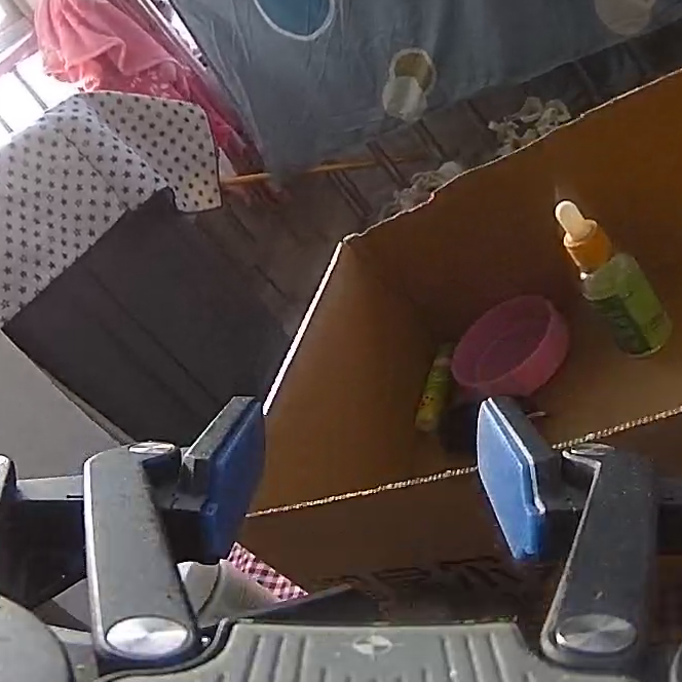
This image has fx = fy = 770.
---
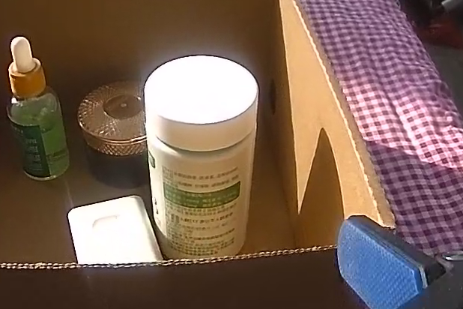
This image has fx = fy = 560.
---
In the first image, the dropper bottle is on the right.
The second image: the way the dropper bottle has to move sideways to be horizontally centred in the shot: right.
